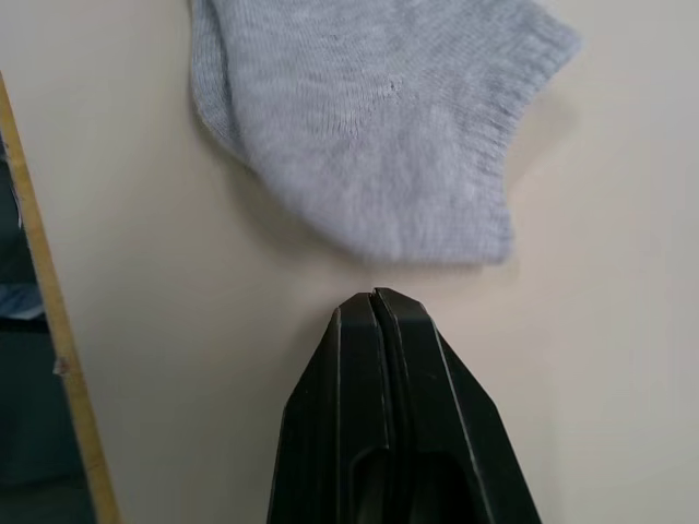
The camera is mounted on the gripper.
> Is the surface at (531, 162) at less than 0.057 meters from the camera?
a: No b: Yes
a
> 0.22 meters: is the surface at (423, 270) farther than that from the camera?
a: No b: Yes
a
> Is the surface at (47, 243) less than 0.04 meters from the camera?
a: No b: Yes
a
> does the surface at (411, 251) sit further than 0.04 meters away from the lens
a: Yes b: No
a
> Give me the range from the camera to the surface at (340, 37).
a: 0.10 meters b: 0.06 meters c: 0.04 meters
a
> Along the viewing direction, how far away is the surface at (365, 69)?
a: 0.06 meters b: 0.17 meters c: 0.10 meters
c
